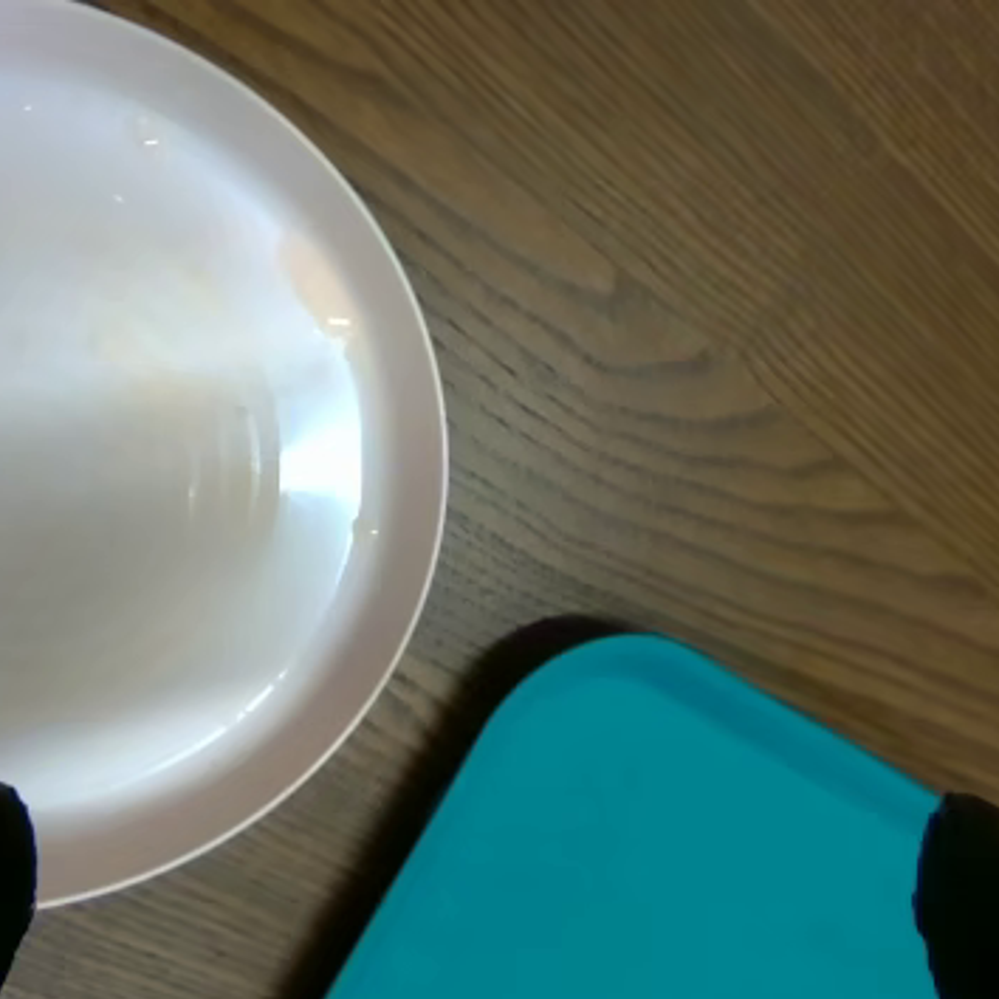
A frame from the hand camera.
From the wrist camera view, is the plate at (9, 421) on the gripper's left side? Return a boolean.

true

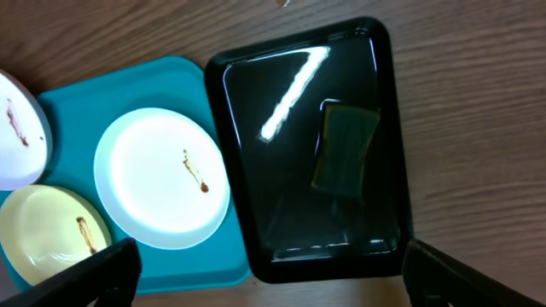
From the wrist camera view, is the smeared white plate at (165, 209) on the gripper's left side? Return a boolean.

true

